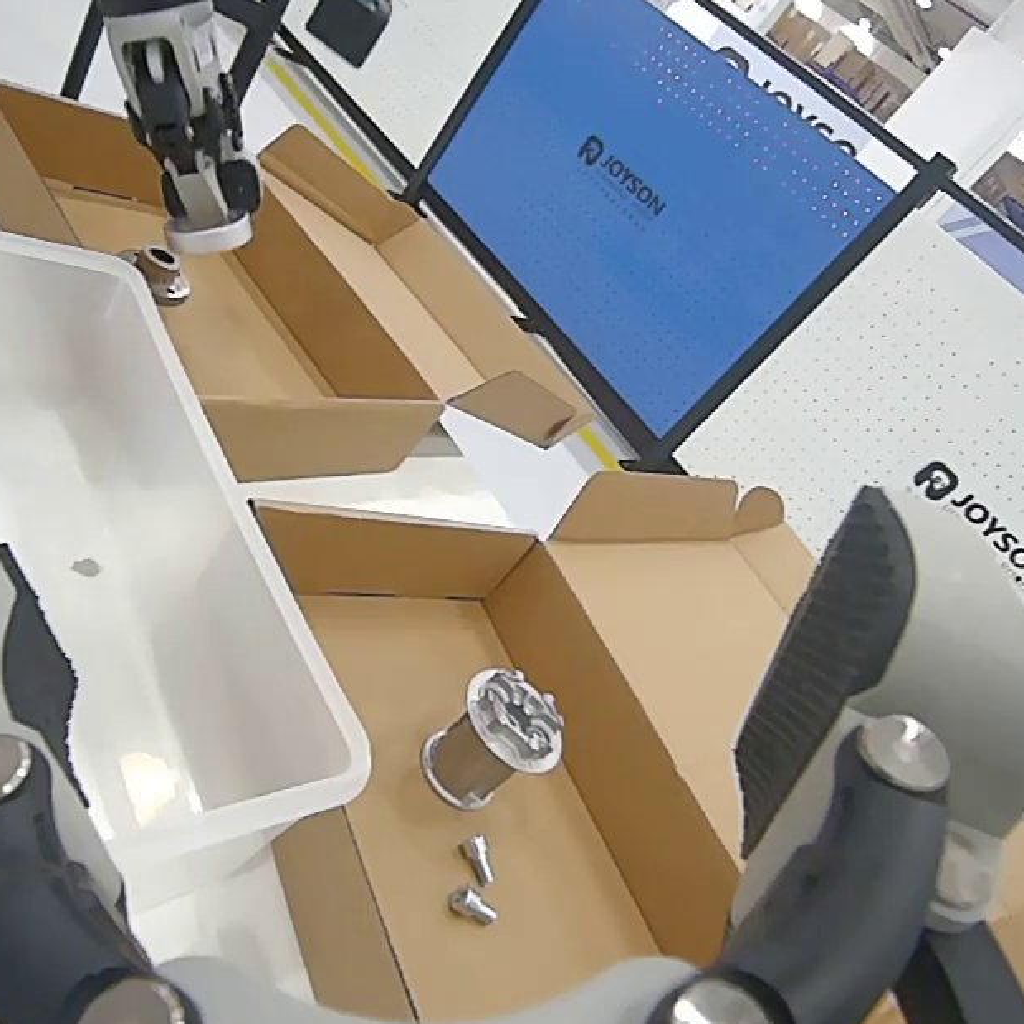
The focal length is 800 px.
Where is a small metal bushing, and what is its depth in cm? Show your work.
Location: (510, 732)
Edges: (453, 805), (537, 690)
Size in the image = sqrt((537 - 453)**2 + (805 - 690)**2) = 142 px
Actual size ~ 6.7 cm
Distance from the camera = focal length * actual size / size in the image = 800 * 6.7 / 142 = 37.7 cm
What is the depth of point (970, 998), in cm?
6.8
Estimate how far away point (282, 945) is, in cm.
29.6
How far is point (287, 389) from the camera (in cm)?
56.9
